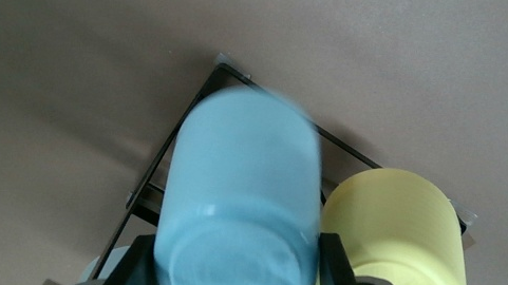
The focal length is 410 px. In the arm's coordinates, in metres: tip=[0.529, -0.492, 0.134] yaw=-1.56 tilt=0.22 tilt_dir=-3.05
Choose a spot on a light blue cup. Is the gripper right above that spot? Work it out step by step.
Light blue cup: pixel (238, 209)
Going straight down, the gripper lands at: (238, 252)
Gap right in the image ≈ 0.001 m
Gap up in the image ≈ 0.032 m
Image right, in the arm's axes = (cos(yaw), sin(yaw)) = (cos(-1.56), sin(-1.56)) = (0.011, -1.000)
Image up, in the arm's axes = (-sin(yaw), cos(yaw)) = (1.000, 0.011)
Move = gap right × image right + gap up × image up = 0.001 × (0.011, -1.000) + 0.032 × (1.000, 0.011) = (0.032, -0.001) m
Goal = tip + move = (0.529, -0.492) + (0.032, -0.001) = (0.561, -0.493) m
Length of the move = √(0.032² + (-0.001)²) = 0.032 m
Lined up (within 0.02 m)? 0.032 ≥ 0.02, so no
